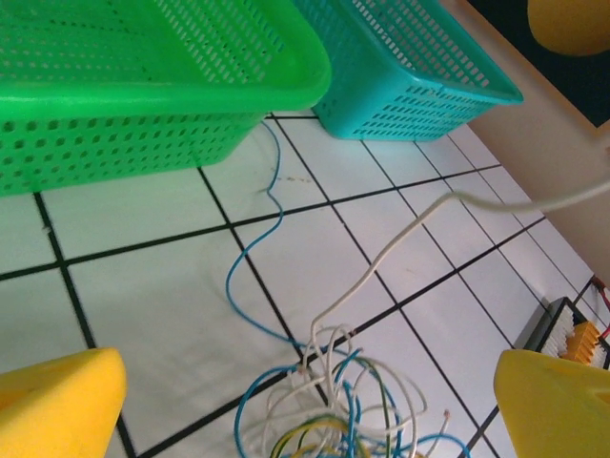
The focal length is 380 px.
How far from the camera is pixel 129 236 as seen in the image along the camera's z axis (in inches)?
8.40

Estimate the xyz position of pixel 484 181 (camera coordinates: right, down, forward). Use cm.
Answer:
(24.7, -6.7, 51.0)

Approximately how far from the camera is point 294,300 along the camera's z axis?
0.805 feet

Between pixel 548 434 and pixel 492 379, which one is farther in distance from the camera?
pixel 492 379

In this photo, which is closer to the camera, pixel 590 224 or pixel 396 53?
pixel 396 53

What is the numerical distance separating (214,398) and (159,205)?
11.9 cm

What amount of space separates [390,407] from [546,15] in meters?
0.629

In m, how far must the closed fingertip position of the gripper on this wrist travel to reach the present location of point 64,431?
0.053

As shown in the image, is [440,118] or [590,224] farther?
[590,224]

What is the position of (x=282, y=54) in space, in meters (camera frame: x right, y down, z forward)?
(-0.014, -0.119, 0.254)

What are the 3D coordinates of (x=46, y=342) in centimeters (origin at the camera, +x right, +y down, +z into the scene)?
(-11.4, 4.9, 16.6)

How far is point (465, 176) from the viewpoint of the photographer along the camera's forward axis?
0.487 meters

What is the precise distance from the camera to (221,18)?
0.286 meters

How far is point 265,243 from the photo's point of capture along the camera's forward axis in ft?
0.851

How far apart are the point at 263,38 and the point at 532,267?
38.7cm

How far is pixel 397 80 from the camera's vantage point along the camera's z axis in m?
0.291

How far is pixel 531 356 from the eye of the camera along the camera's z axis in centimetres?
8.4

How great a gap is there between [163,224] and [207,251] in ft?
0.101

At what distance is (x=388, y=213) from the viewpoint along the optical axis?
13.91 inches

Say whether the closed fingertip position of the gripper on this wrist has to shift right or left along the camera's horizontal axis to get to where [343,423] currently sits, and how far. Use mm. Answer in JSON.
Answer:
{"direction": "right", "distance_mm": 19}

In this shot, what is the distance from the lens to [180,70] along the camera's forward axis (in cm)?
30.7

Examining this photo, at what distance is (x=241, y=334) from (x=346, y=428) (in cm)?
7.4

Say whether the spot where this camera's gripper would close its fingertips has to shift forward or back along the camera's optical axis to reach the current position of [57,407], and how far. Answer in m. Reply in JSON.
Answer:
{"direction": "back", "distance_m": 0.023}

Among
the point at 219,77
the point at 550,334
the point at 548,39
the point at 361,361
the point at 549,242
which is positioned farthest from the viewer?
the point at 548,39

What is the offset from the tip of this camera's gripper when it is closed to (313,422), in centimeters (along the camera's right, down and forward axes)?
(0.4, 6.3, 9.8)

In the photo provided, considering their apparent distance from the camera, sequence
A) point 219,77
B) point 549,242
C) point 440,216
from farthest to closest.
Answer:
point 549,242
point 440,216
point 219,77

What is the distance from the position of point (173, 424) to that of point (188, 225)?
113 millimetres
